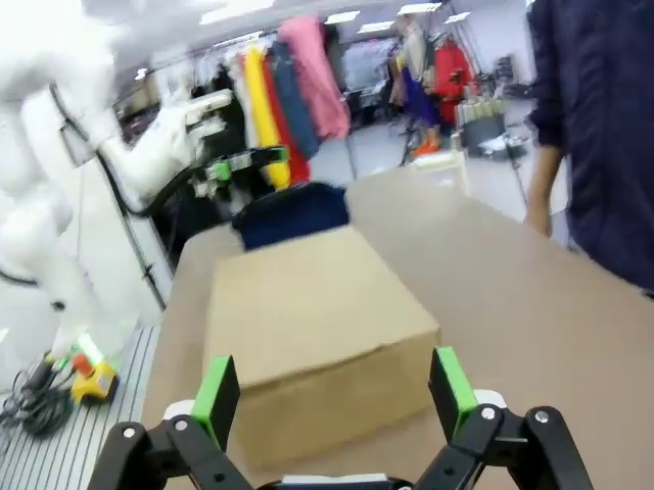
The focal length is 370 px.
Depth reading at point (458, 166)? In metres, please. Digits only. 2.569
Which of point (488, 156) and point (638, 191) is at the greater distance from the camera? point (488, 156)
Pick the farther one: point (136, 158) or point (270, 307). point (136, 158)
